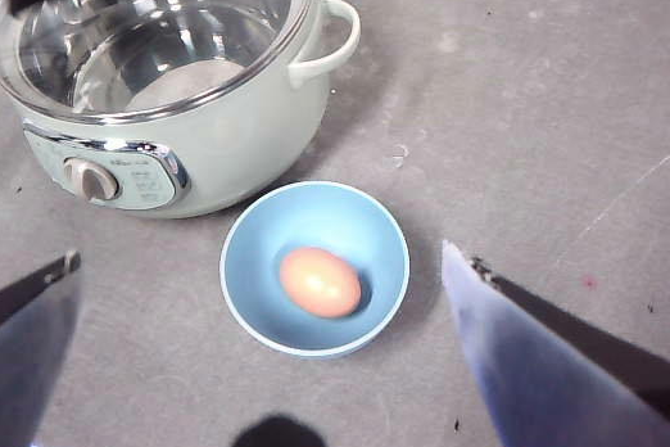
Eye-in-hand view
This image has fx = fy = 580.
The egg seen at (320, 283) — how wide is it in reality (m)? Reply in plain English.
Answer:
Maybe 0.058 m.
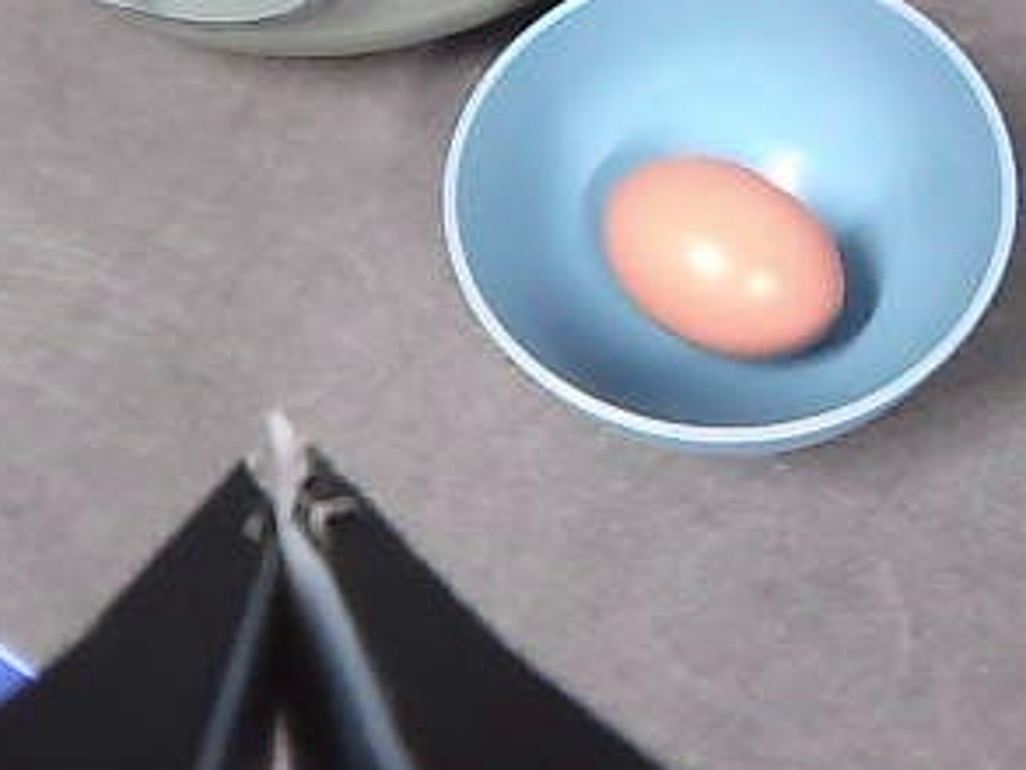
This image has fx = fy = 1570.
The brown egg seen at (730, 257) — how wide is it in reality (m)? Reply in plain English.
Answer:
Maybe 0.042 m.
